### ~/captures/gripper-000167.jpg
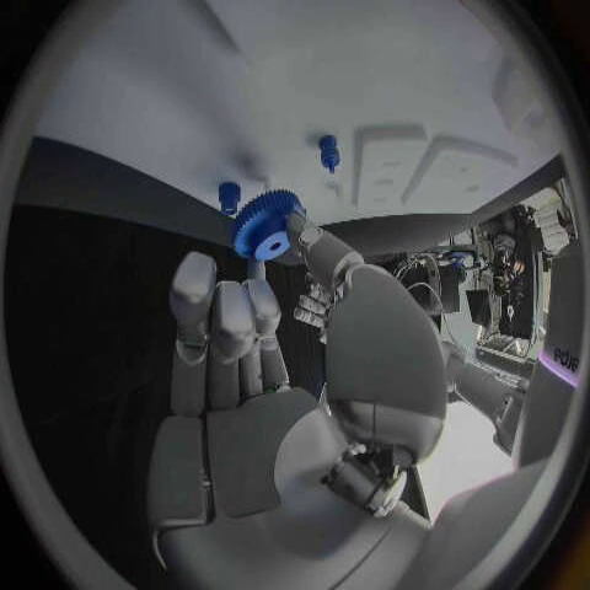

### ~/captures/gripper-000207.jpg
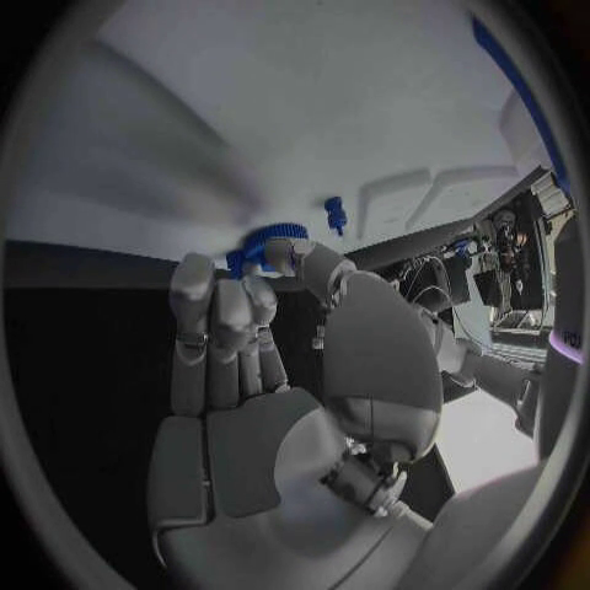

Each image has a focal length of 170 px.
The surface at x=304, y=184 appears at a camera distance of 9 centimeters.
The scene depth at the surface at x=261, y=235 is 13 centimeters.
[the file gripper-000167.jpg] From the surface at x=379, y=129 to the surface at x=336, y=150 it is 3 centimeters.
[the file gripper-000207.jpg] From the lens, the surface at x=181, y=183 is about 6 centimeters away.
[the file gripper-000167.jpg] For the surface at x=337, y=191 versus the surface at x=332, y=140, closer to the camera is the surface at x=332, y=140.
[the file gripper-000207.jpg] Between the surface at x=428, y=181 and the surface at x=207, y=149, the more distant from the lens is the surface at x=428, y=181.
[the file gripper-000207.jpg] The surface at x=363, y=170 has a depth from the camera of 8 centimeters.
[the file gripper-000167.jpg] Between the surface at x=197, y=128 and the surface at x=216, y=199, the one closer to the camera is the surface at x=197, y=128.
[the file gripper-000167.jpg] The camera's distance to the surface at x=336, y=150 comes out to 10 centimeters.
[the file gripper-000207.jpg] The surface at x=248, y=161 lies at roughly 6 centimeters from the camera.
